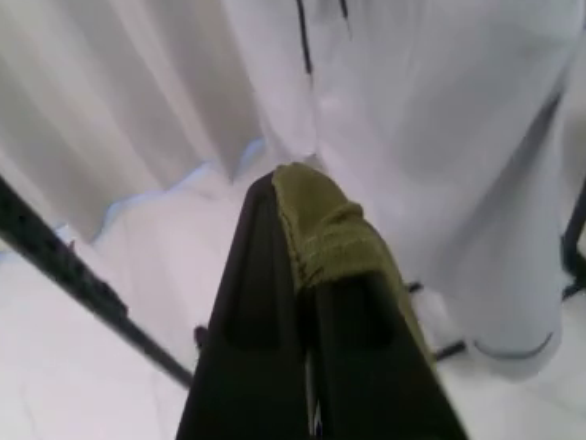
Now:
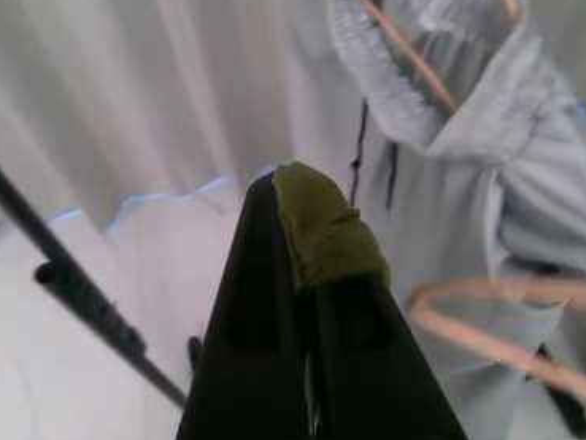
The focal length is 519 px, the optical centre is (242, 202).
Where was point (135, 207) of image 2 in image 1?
[122, 212]
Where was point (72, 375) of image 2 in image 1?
[78, 393]
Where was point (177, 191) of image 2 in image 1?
[161, 186]
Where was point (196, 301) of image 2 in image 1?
[198, 290]
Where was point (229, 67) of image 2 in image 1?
[184, 31]
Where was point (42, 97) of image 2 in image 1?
out of view
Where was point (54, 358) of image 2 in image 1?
[57, 379]
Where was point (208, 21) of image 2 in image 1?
out of view
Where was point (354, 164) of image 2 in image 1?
out of view
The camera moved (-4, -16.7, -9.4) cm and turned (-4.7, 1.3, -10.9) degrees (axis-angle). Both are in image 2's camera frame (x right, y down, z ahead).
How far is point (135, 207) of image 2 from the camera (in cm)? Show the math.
Same point in image 1: (122, 212)
Lens distortion: small
Without the rotation = (122, 212) rotated by (4.7, -1.3, 10.9) degrees = (113, 145)
Shift in y = 145 - 207 = -62 px
Pixels from centre = 145 - 202 = -57 px
Depth = (focal length * move down - pixels from centre * move ahead) / shift = (519 * (-16.7) - (-57) * (-9.4)) / (-62) = (-8667.3 - 535.8) / (-62) = -9203.1 / (-62) = 148.4 cm
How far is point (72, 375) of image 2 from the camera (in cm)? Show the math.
Same point in image 1: (78, 393)
Lens distortion: small
Without the rotation = (78, 393) rotated by (4.7, -1.3, 10.9) degrees = (40, 313)
Shift in y = 313 - 375 = -62 px
Pixels from centre = 313 - 202 = 111 px
Depth = (focal length * move down - pixels from centre * move ahead) / shift = (519 * (-16.7) - 111 * (-9.4)) / (-62) = (-8667.3 - (-1043.4)) / (-62) = -7623.9 / (-62) = 123.0 cm
